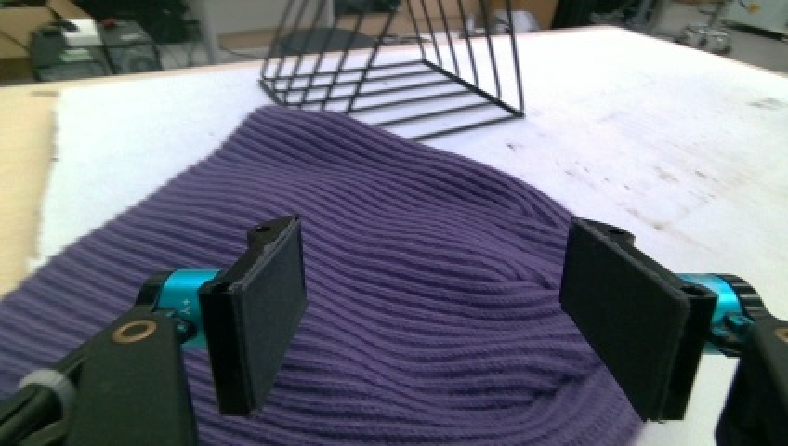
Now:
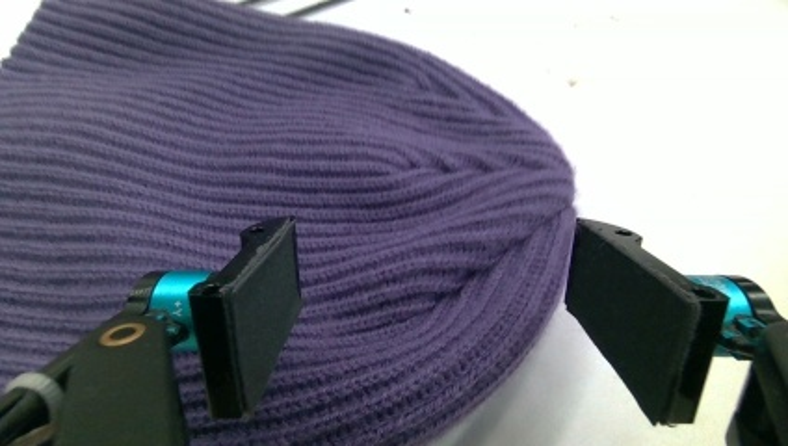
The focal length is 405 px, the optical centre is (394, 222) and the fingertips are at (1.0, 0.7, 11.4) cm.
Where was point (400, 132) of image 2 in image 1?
[507, 249]
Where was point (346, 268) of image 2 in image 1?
[459, 353]
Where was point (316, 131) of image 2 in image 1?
[440, 236]
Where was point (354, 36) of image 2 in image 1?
[472, 165]
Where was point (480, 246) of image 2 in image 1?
[576, 356]
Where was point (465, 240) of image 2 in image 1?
[563, 348]
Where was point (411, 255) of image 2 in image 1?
[516, 352]
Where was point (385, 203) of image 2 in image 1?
[493, 305]
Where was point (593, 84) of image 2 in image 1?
[678, 231]
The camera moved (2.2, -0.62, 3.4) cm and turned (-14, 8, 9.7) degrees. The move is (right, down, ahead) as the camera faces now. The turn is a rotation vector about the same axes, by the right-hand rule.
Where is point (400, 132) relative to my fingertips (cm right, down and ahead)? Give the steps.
Same point in image 1: (507, 249)
Lens distortion: small
Without the rotation = (507, 249) rotated by (14, -8, -9.7) degrees = (444, 136)
Parallax in x = 444 − 400 = 44 px
Pixels from centre = 444 − 394 = 50 px
Depth = (focal length × move right − pixels from centre × move ahead) / parallax = (405 × 2.2 − 50 × 3.4) / 44 = (891 − 170) / 44 = 721 / 44 = 16.4 cm
Right of the camera = (x − centre x) × depth / focal length = (400 − 394) × 16.4 / 405 = 0.2 cm
Down from the camera = (y − centre y) × depth / focal length = (132 − 222) × 16.4 / 405 = -3.6 cm
From the fingertips = (right, down, depth) − fingertips = (0.2, -3.6, 16.4) − (1.0, 0.7, 11.4) = (-0.8, -4.3, 5.0) cm
Between the fingers? no
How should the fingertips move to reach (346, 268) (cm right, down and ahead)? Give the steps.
Same point in image 1: (459, 353)
Lens distortion: small
Without the rotation = (459, 353) rotated by (14, -8, -9.7) degrees = (412, 242)
Parallax in x = 412 − 346 = 66 px
Pixels from centre = 412 − 394 = 18 px
Depth = (focal length × move right − pixels from centre × move ahead) / parallax = (405 × 2.2 − 18 × 3.4) / 66 = (891 − 61.2) / 66 = 829.8 / 66 = 12.6 cm
Right of the camera = (x − centre x) × depth / focal length = (346 − 394) × 12.6 / 405 = -1.5 cm
Down from the camera = (y − centre y) × depth / focal length = (268 − 222) × 12.6 / 405 = 1.4 cm
From the fingertips = (right, down, depth) − fingertips = (-1.5, 1.4, 12.6) − (1.0, 0.7, 11.4) = (-2.5, 0.7, 1.2) cm
Between the fingers? maybe
